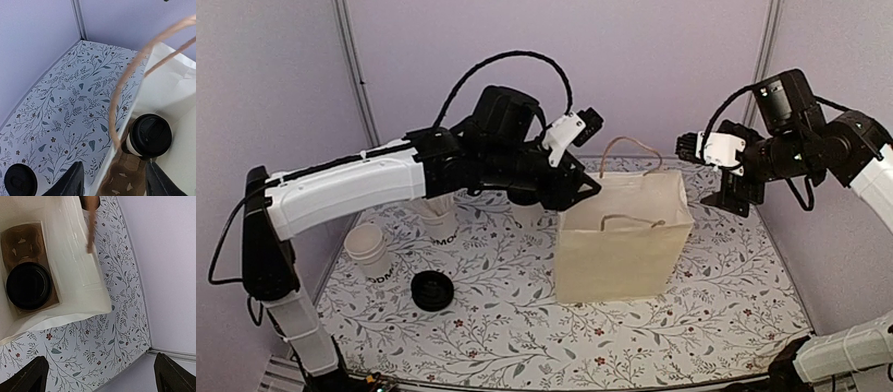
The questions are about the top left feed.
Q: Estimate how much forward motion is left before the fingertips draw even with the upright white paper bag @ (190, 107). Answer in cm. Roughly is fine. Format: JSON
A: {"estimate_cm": 14}
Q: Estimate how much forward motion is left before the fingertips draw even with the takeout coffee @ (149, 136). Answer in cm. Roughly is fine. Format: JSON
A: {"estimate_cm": 13}
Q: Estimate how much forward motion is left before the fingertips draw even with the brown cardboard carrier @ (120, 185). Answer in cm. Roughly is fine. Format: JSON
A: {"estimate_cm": 11}
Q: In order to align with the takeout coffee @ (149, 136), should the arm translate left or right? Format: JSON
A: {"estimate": "right"}
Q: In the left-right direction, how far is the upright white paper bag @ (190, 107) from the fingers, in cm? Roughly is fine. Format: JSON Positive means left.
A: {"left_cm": -14}
